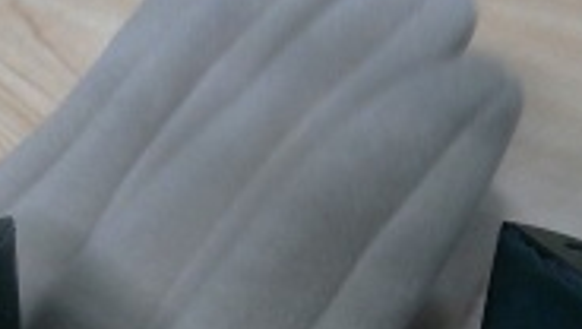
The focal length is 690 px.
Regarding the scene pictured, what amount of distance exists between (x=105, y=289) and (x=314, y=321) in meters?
0.04

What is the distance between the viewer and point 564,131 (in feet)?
0.48

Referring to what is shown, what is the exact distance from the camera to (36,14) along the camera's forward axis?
18.5 cm

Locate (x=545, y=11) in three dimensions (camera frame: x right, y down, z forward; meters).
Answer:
(0.054, -0.032, 0.162)

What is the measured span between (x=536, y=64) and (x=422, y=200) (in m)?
0.07

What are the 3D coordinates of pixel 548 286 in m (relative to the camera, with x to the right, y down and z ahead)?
(0.030, 0.015, 0.087)

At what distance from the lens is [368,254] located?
0.10m

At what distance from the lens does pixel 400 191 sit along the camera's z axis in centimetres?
10.5

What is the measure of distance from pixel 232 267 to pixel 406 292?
0.03 m

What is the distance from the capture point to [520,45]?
6.23 inches

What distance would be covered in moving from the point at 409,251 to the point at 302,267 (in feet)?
0.05

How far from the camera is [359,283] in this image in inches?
3.90

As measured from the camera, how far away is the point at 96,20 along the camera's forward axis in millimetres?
180

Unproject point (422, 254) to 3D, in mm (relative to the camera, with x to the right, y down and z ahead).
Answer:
(18, 13, 101)

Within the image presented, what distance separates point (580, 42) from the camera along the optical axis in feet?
0.51

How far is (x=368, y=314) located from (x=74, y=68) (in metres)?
0.11

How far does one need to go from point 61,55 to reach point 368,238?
110mm

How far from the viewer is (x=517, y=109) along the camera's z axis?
115 millimetres
